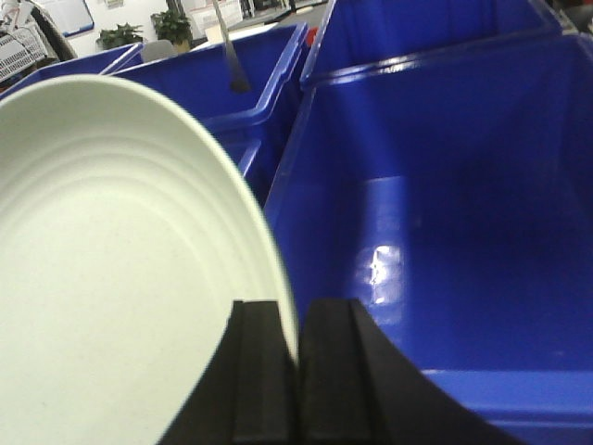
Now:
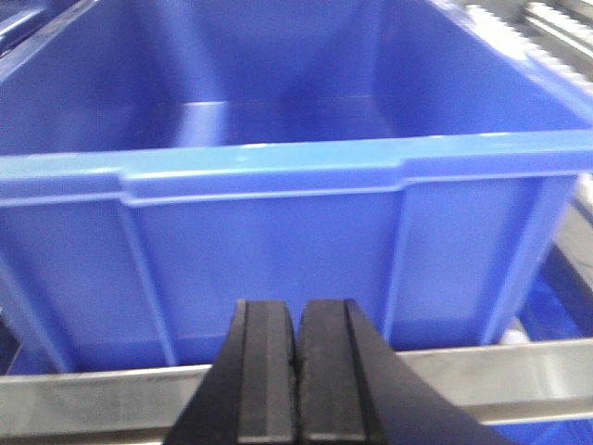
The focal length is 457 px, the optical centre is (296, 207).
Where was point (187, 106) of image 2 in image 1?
[369, 184]
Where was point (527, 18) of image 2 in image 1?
out of view
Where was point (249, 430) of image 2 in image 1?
on the gripper
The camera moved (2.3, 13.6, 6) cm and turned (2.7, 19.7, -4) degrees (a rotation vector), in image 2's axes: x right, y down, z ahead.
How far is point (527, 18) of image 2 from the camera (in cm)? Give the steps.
Match in image 1: out of view, so can't triangulate
Depth by eye ≈ 90.7 cm
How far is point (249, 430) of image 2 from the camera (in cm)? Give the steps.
Match in image 1: it moves with the camera, so can't triangulate
Depth by eye ≈ 6.9 cm
